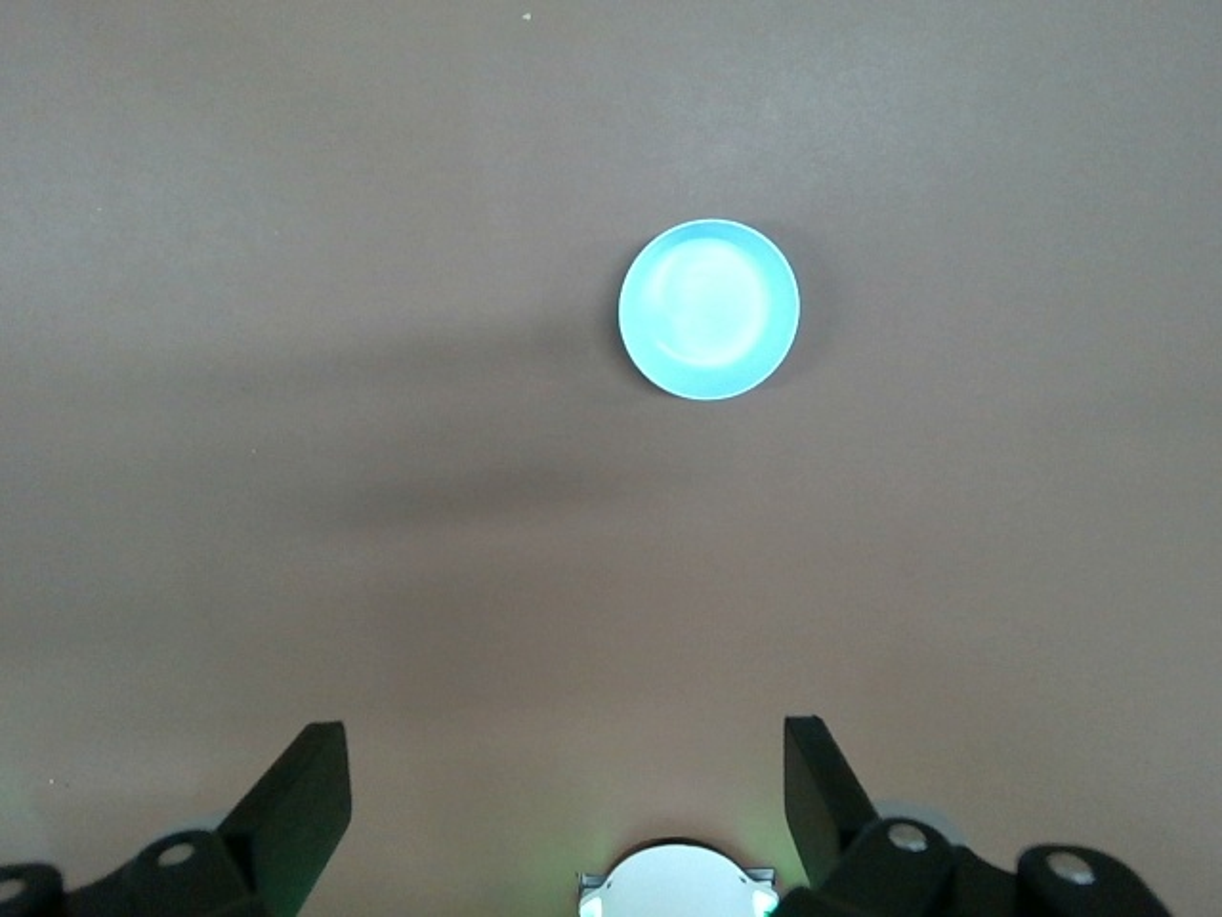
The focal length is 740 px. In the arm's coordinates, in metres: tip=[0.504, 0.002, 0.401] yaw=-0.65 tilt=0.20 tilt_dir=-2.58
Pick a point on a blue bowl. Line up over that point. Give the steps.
Blue bowl: at (711, 287)
Where the gripper would land: (634, 376)
Gap right in the picture ≈ 0.054 m
Gap up in the picture ≈ 0.066 m
Picture right, in the arm's axes = (cos(yaw), sin(yaw)) = (cos(-0.65), sin(-0.65)) = (0.796, -0.605)
Picture up, in the arm's axes = (-sin(yaw), cos(yaw)) = (0.605, 0.796)
Move = gap right * picture right + gap up * picture up = 0.054 * (0.796, -0.605) + 0.066 * (0.605, 0.796) = (0.083, 0.020) m
Target = tip + move = (0.504, 0.002) + (0.083, 0.020) = (0.587, 0.022) m
Distance to move = sqrt(0.083^2 + 0.020^2) = 0.085 m
Already lined up (within 0.02 m)? 0.085 >= 0.02, so no
